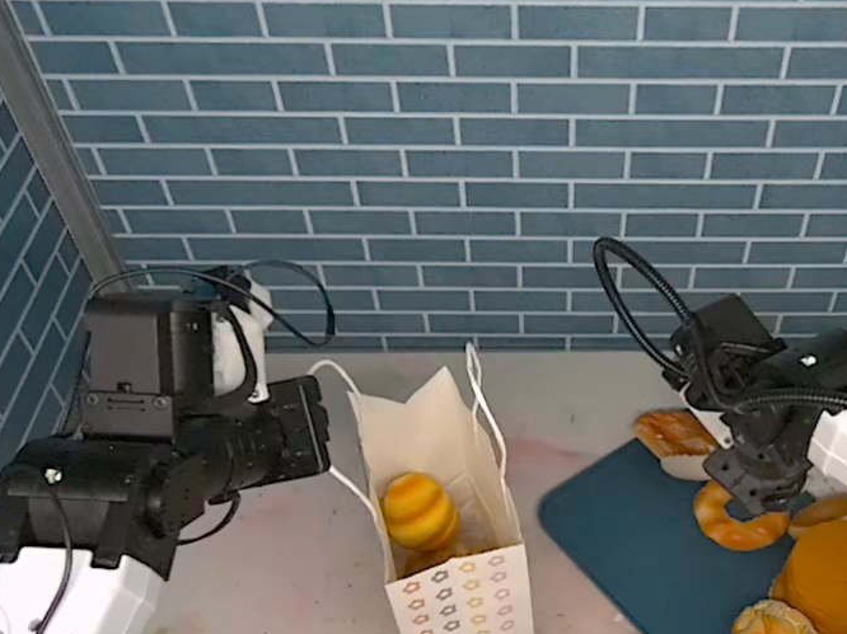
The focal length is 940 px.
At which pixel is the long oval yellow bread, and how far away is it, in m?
(421, 521), 0.899 m
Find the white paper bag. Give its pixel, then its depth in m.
(455, 563), 0.726 m
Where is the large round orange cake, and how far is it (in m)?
(846, 577), 0.923 m
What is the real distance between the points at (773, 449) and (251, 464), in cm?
36.2
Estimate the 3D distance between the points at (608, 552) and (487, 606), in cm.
28.8
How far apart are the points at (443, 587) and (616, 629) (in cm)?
30.8
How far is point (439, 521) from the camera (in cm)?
90.6
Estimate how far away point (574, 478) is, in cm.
111.6
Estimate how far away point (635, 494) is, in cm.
109.2
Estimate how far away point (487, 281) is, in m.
1.200
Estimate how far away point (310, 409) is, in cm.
62.7
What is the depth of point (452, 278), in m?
1.200
